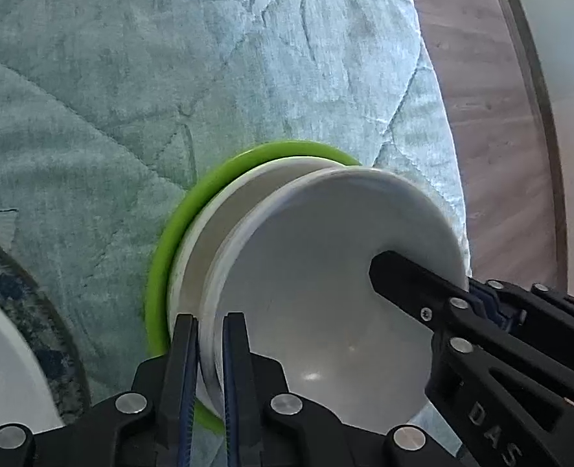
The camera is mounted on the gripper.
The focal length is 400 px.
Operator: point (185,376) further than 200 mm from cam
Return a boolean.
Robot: false
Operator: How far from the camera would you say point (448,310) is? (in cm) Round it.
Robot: The depth of point (448,310) is 12 cm.
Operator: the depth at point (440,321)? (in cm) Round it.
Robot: The distance from the camera to point (440,321) is 13 cm.
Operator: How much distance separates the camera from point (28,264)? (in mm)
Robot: Point (28,264) is at a depth of 146 mm.
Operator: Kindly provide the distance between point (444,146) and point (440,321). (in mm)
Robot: The segment joining point (444,146) and point (440,321) has a length of 193 mm.
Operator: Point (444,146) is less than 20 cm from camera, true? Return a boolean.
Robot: false
